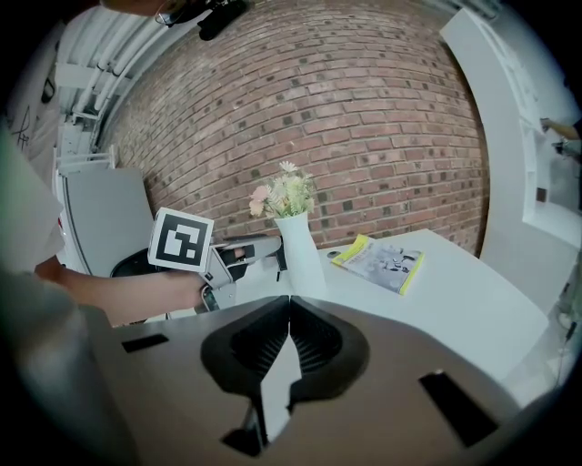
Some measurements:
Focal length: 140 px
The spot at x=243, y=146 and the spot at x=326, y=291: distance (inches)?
25.9 inches
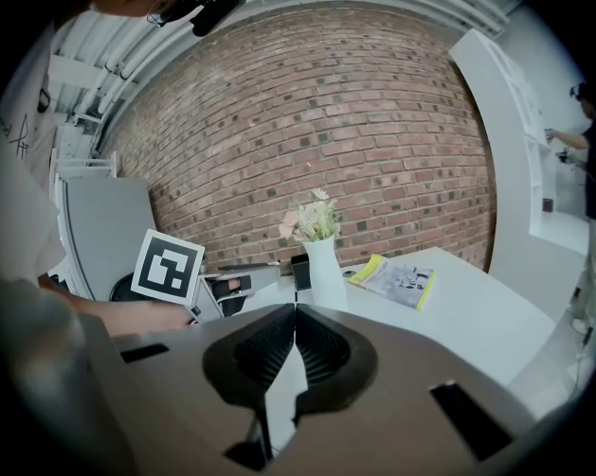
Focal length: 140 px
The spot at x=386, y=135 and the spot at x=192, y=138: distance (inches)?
37.7 inches
